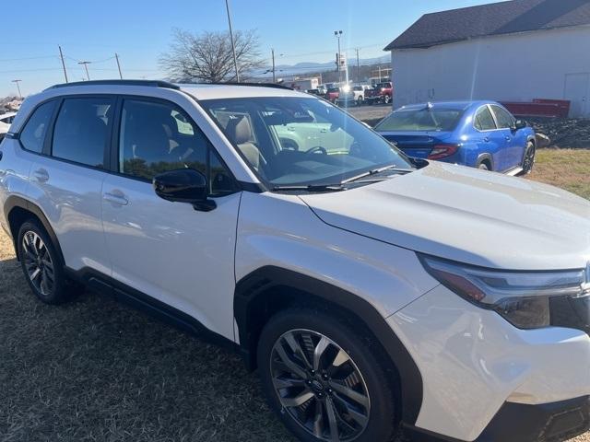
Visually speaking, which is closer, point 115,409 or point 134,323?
point 115,409

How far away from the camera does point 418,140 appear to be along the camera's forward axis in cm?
653

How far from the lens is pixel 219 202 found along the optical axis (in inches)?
100

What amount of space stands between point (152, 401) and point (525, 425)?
6.81ft

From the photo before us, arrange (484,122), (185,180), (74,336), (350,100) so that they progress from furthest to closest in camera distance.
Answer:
1. (350,100)
2. (484,122)
3. (74,336)
4. (185,180)

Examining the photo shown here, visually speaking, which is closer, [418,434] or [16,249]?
[418,434]

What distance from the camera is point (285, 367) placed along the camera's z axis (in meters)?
2.49

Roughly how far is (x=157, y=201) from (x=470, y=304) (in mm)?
1797

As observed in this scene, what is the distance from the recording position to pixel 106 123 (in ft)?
11.0

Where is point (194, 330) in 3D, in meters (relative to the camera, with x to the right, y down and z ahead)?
(-0.58, 0.64, 2.86)

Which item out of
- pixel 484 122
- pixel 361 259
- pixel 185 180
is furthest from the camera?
pixel 484 122

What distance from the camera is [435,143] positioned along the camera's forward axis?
253 inches

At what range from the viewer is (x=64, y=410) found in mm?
2914

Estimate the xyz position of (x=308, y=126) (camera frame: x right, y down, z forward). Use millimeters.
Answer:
(93, -659, 3410)

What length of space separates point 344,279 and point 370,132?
185 centimetres

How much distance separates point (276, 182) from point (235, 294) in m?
0.62

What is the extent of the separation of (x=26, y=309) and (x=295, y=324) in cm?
305

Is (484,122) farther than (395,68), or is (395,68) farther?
(395,68)

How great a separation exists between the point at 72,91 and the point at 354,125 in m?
2.20

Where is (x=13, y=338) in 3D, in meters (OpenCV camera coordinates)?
(-2.19, 0.91, 3.81)

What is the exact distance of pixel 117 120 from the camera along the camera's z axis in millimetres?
3256

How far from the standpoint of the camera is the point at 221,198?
255cm

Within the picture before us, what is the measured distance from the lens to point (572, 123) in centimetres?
1825
